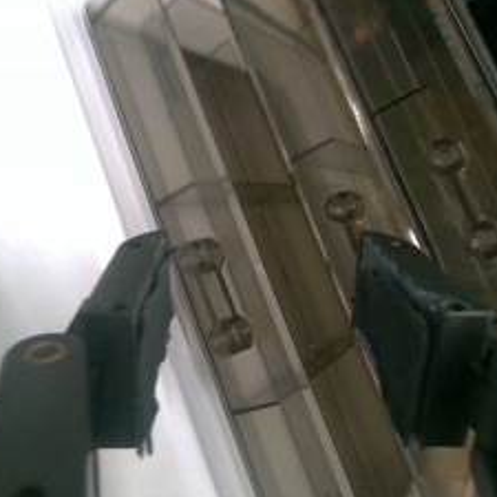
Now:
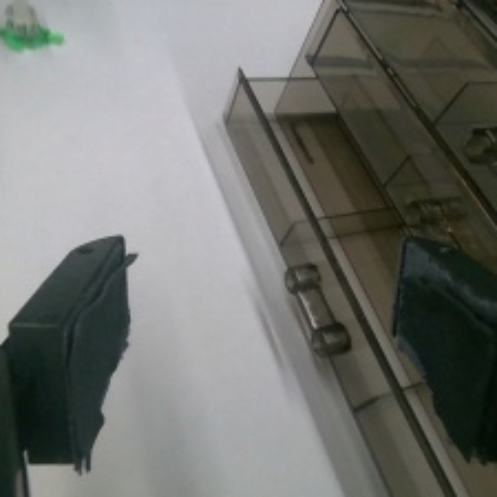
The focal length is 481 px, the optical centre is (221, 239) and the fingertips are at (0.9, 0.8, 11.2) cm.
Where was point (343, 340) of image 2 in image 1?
[246, 336]
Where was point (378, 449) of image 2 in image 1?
[253, 455]
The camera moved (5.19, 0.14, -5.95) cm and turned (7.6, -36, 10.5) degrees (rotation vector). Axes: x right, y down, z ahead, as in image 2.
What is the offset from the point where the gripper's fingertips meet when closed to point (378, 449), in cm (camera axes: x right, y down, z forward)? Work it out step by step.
Match in image 1: (253, 455)
Lens distortion: small
Without the rotation = (253, 455) rotated by (-7.6, 36, -10.5) degrees = (718, 585)
Parallax in x = 718 - 378 = 340 px
Pixels from centre = 718 - 221 = 497 px
Depth = (focal length × move right - pixels from centre × move ahead) / parallax = (481 × 5.19 - 497 × (-5.95)) / 340 = (2496.39 - (-2957.15)) / 340 = 5453.54 / 340 = 16.0 cm
Right of the camera = (x - centre x) × depth / focal length = (378 - 221) × 16.0 / 481 = 5.2 cm
Down from the camera = (y - centre y) × depth / focal length = (449 - 239) × 16.0 / 481 = 7.0 cm
Offset = (right, down, depth) - fingertips = (5.2, 7.0, 16.0) - (0.9, 0.8, 11.2) = (4.3, 6.2, 4.8) cm
Between the fingers? no
